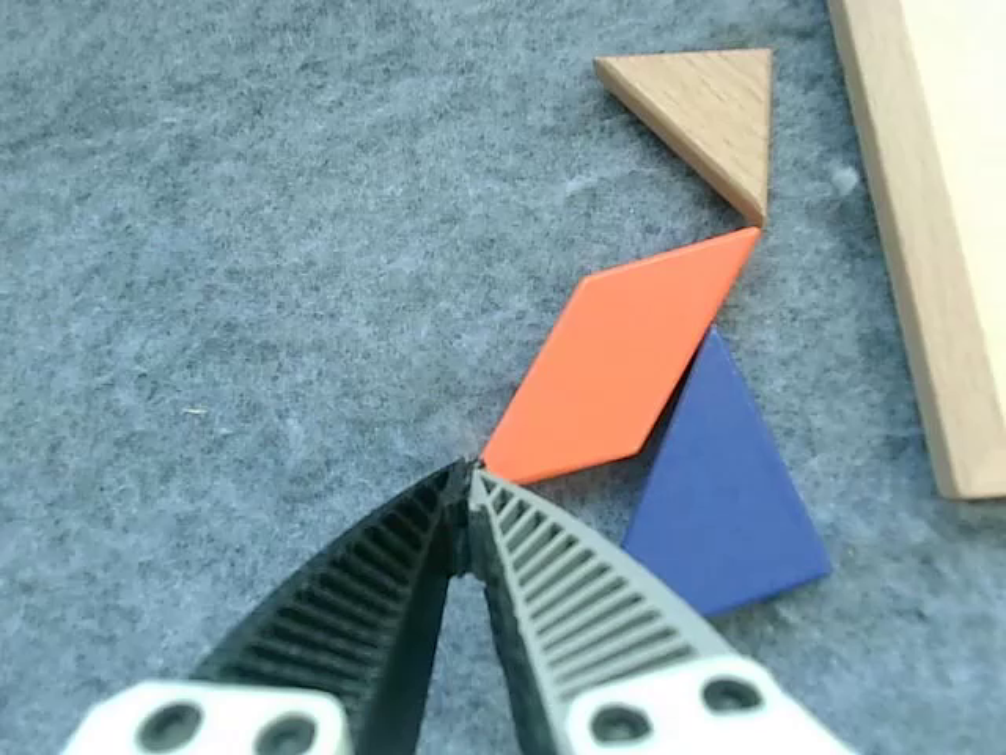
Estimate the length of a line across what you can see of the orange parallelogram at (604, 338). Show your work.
Actual size ≈ 2.5 cm
Opposite edges: (562, 315), (678, 380)
Apparent size = √((678 − 562)² + (380 − 315)²) = 133 px
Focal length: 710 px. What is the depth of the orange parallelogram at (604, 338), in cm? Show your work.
Depth = focal length × actual size ÷ apparent size = 710 × 2.5 ÷ 133 = 13.3 cm
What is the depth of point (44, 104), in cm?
18.1
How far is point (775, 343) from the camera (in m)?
0.136
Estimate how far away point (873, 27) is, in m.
0.134
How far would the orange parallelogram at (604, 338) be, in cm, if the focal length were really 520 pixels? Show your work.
Depth = focal length × actual size ÷ apparent size = 520 × 2.5 ÷ 133 = 9.8 cm
